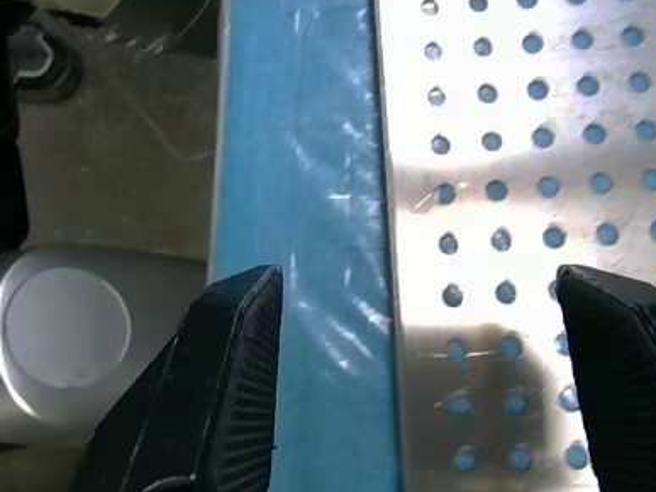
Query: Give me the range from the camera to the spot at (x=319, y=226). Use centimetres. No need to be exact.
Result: About 18 cm.
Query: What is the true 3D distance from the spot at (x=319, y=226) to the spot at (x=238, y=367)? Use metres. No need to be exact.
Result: About 0.10 m.
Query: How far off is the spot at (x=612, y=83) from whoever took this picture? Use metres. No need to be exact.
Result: About 0.17 m.
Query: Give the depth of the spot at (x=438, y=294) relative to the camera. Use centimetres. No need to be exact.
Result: About 16 cm.
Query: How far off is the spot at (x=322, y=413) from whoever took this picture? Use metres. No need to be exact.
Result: About 0.16 m.
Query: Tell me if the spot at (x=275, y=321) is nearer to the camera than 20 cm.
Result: Yes.
